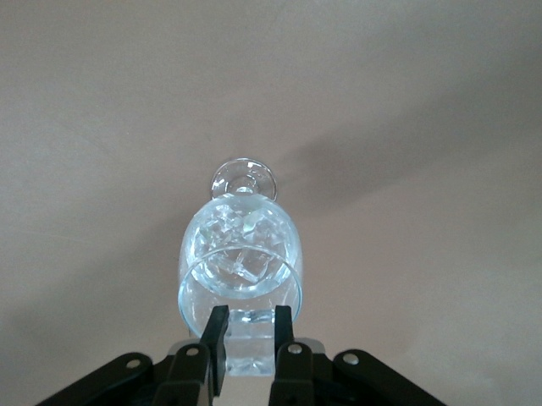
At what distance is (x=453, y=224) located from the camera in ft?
1.261

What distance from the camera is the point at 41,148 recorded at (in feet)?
1.074

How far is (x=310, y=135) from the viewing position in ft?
1.116

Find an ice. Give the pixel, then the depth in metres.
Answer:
[241, 255], 0.202 metres

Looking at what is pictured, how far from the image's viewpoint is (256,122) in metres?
0.332

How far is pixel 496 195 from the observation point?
376mm

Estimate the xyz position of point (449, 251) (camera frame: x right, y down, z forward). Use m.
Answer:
(0.215, 0.058, 0.396)

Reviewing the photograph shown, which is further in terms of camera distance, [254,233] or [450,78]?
[450,78]

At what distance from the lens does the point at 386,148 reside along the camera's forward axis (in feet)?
1.146

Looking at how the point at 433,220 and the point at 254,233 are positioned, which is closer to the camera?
the point at 254,233

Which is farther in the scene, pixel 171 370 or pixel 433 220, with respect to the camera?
pixel 433 220

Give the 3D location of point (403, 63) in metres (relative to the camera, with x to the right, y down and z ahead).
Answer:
(0.129, -0.139, 0.322)

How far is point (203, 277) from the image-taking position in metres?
0.199

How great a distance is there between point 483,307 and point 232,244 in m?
0.394

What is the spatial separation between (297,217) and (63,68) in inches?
10.77

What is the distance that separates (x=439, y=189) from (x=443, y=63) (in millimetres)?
133

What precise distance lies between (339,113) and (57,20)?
27.5 cm

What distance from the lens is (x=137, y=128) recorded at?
0.327 meters
